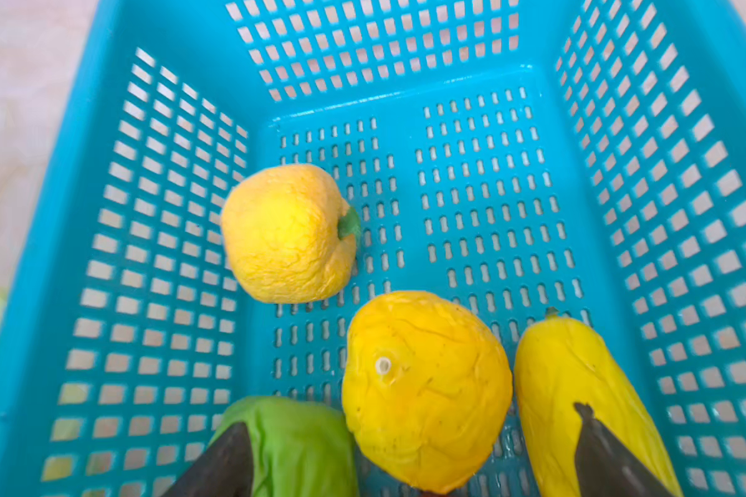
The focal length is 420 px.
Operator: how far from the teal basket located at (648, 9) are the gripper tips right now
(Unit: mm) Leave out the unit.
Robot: 179
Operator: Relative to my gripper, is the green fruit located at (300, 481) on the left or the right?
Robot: left
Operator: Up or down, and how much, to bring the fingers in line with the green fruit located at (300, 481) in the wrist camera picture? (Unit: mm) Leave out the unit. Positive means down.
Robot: 61
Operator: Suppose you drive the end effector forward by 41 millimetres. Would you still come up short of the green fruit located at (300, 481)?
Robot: no
